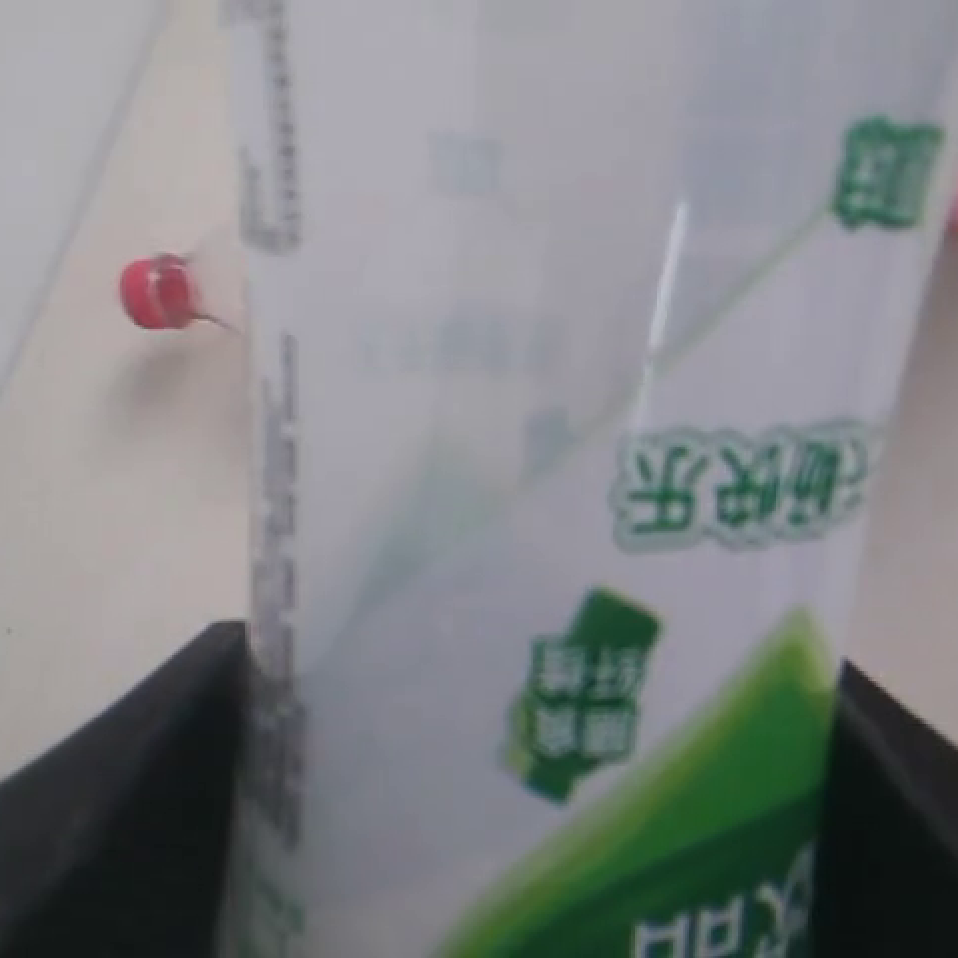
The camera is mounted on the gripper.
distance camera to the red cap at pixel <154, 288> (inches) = 15.9
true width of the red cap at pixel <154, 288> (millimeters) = 29
